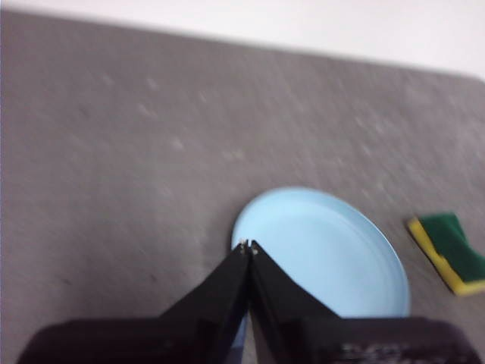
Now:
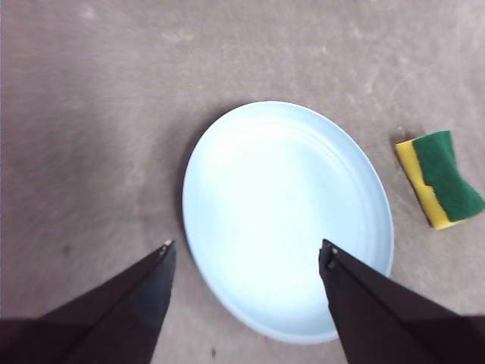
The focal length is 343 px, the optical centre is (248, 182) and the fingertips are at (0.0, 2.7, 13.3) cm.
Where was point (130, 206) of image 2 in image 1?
[197, 256]
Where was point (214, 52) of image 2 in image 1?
[257, 164]
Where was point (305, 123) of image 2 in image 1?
[326, 205]
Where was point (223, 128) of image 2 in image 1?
[259, 205]
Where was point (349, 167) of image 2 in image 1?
[367, 240]
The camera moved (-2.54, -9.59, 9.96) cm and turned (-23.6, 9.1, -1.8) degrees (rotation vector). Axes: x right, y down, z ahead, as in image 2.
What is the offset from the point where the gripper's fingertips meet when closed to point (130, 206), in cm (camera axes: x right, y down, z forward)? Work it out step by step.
Same point in image 1: (197, 256)
Lens distortion: small
Corrected for the turn = (197, 256) rotated by (23.6, -9.1, 1.8) degrees = (139, 110)
Parallax in y = 110 − 206 = -96 px
Pixels from centre = 110 − 182 = -72 px
Depth = (focal length × move down − pixels from centre × move ahead) / parallax = (343 × (-9.59) − (-72) × 9.96) / (-96) = (-3289.37 − (-717.12)) / (-96) = -2572.25 / (-96) = 26.8 cm
Right of the camera = (x − centre x) × depth / focal length = (130 − 248) × 26.8 / 343 = -9.2 cm
Down from the camera = (y − centre y) × depth / focal length = (206 − 182) × 26.8 / 343 = 1.9 cm
Offset = (right, down, depth) − fingertips = (-9.2, 1.9, 26.8) − (0.0, 2.7, 13.3) = (-9.2, -0.8, 13.5) cm
Between the fingers? no
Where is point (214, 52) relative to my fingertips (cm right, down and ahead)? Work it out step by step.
Same point in image 1: (257, 164)
Lens distortion: small
Corrected for the turn = (257, 164) rotated by (23.6, -9.1, 1.8) degrees = (202, 8)
Parallax in y = 8 − 52 = -44 px
Pixels from centre = 8 − 182 = -174 px
Depth = (focal length × move down − pixels from centre × move ahead) / parallax = (343 × (-9.59) − (-174) × 9.96) / (-44) = (-3289.37 − (-1733.04)) / (-44) = -1556.33 / (-44) = 35.4 cm
Right of the camera = (x − centre x) × depth / focal length = (214 − 248) × 35.4 / 343 = -3.5 cm
Down from the camera = (y − centre y) × depth / focal length = (52 − 182) × 35.4 / 343 = -13.4 cm
Offset = (right, down, depth) − fingertips = (-3.5, -13.4, 35.4) − (0.0, 2.7, 13.3) = (-3.5, -16.1, 22.1) cm
Between the fingers? no
